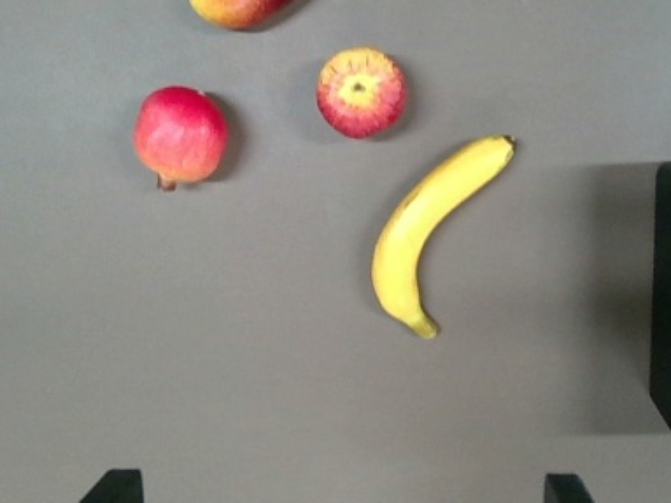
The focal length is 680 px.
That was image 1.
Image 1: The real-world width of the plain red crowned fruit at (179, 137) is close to 7.9 centimeters.
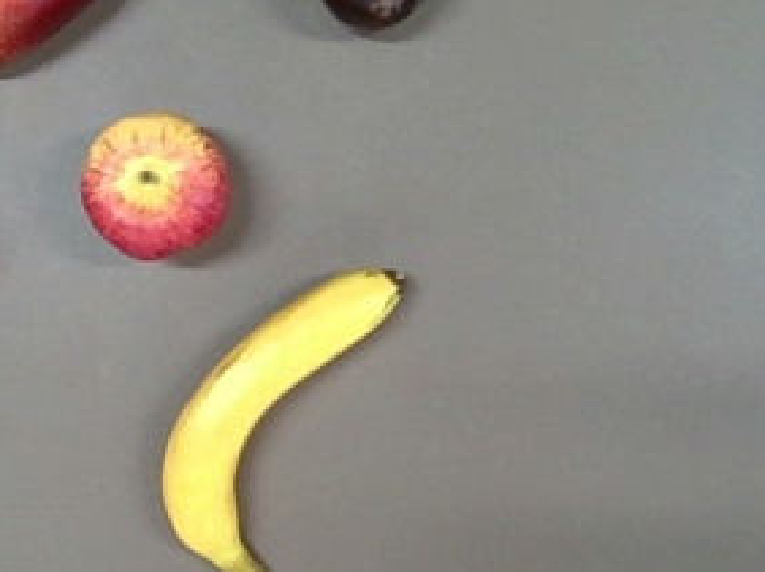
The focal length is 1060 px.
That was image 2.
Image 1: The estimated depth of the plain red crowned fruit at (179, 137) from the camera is 54.2 centimeters.
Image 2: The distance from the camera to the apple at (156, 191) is 51.1 centimeters.
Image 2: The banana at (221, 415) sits 55.1 centimeters from the camera.
